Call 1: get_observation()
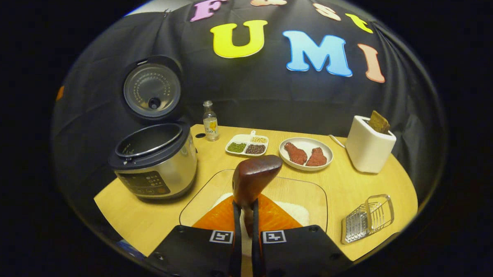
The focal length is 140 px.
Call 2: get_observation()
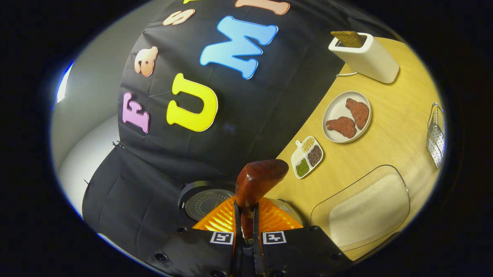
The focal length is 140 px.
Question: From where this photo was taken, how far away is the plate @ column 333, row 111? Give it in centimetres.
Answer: Looking through the camera, the plate @ column 333, row 111 is about 42.7 cm away.

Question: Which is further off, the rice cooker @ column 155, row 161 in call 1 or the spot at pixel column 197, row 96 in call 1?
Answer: Between the rice cooker @ column 155, row 161 in call 1 and the spot at pixel column 197, row 96 in call 1, the object deeper in the scene is the spot at pixel column 197, row 96 in call 1.

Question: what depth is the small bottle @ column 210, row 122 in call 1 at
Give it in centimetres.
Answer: By my estimate, the small bottle @ column 210, row 122 in call 1 is 53.7 cm from the camera.

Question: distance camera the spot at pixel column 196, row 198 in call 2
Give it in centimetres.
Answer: The spot at pixel column 196, row 198 in call 2 has a depth from the camera of 35.3 cm.

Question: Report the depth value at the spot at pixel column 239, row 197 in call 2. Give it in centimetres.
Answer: From where the picture was taken, the spot at pixel column 239, row 197 in call 2 is about 9.6 cm away.

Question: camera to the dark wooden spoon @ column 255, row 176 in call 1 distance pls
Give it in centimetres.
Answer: By my estimate, the dark wooden spoon @ column 255, row 176 in call 1 is 7.7 cm from the camera.

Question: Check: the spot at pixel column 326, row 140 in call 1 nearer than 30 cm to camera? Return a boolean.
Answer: false

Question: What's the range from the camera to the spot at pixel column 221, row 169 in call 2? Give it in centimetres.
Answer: The depth of the spot at pixel column 221, row 169 in call 2 is 88.9 cm.

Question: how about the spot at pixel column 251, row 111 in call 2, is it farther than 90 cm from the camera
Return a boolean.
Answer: false

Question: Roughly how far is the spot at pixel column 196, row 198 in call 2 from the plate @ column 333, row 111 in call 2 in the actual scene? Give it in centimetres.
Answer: The distance of the spot at pixel column 196, row 198 in call 2 from the plate @ column 333, row 111 in call 2 is about 60.4 cm.

